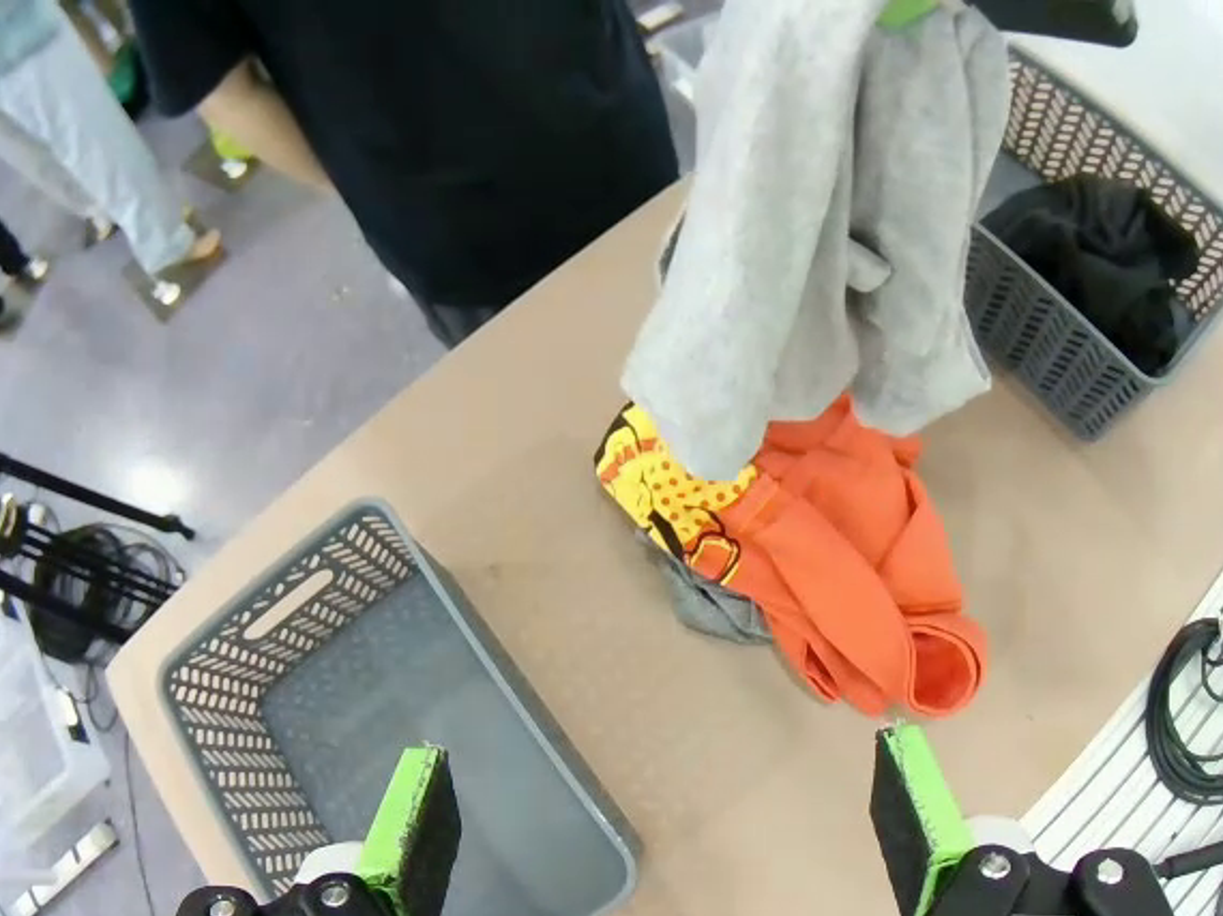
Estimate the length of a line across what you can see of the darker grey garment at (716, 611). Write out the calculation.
Actual size ~ 8.7 cm
Endpoints: (666, 583), (768, 641)
Size in pixels = sqrt((768 - 666)**2 + (641 - 583)**2) = 117 px
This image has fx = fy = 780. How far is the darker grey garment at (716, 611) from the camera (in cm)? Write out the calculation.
Distance from the camera = focal length * actual size / size in pixels = 780 * 8.7 / 117 = 58.0 cm
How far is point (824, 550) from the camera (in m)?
0.48
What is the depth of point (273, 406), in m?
1.74
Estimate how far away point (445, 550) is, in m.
0.61
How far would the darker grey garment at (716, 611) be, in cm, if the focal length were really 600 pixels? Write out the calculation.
Distance from the camera = focal length * actual size / size in pixels = 600 * 8.7 / 117 = 44.6 cm
